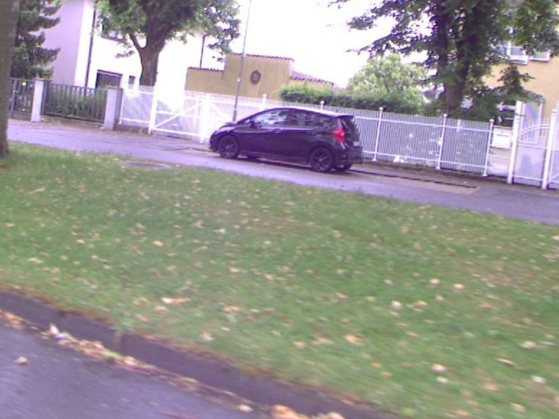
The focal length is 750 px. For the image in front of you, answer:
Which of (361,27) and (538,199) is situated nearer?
(538,199)

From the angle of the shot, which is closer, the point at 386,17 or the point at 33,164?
the point at 33,164

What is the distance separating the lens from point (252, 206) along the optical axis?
384 inches

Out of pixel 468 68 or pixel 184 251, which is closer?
pixel 184 251

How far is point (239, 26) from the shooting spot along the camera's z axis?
27159mm

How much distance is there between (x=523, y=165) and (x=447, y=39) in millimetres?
4659

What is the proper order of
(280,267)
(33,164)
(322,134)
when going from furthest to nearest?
(322,134), (33,164), (280,267)

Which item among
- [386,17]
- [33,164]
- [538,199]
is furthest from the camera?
[386,17]

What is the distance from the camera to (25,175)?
403 inches

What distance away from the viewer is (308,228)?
29.2 ft

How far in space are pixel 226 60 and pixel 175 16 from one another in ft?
16.4

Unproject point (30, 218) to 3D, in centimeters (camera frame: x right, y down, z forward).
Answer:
(-273, 9, 813)

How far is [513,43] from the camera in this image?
2661cm

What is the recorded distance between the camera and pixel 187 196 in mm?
9934

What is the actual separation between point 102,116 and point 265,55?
695 cm

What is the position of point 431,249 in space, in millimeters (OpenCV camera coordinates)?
(1659, 411, 8489)

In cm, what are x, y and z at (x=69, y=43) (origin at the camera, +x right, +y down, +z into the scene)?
(-1029, -778, 3575)

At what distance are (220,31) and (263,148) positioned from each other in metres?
7.54

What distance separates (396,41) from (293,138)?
6.59m

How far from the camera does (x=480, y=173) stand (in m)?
22.4

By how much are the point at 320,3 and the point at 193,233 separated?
55.8 feet

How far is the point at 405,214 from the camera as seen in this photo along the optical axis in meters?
10.5

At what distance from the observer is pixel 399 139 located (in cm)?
2328
